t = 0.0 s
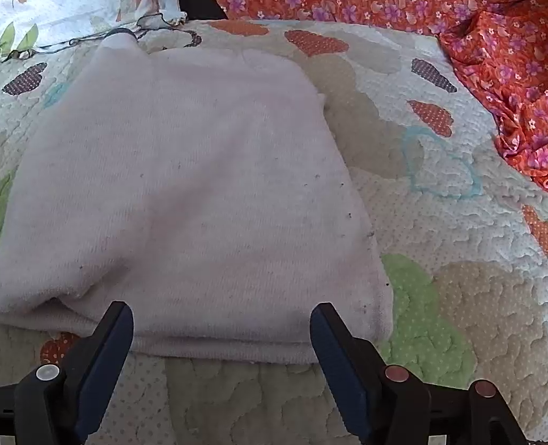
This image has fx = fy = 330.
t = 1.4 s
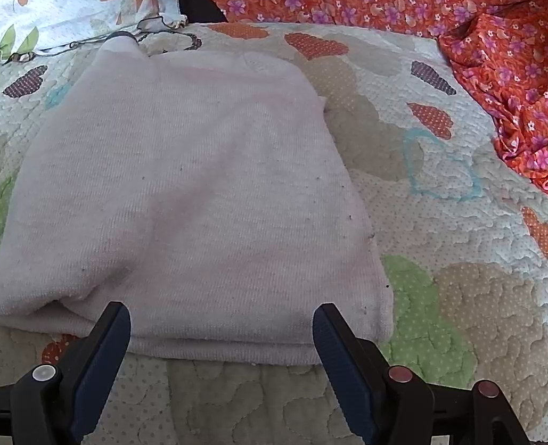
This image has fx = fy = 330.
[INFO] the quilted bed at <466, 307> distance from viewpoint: 18.9 centimetres
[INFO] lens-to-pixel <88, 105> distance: 17.9 centimetres
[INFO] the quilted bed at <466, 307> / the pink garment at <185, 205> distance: 19.1 centimetres
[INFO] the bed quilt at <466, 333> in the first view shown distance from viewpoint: 17.5 centimetres
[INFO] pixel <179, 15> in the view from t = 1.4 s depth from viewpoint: 44.0 centimetres
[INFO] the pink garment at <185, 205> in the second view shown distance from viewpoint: 16.3 centimetres
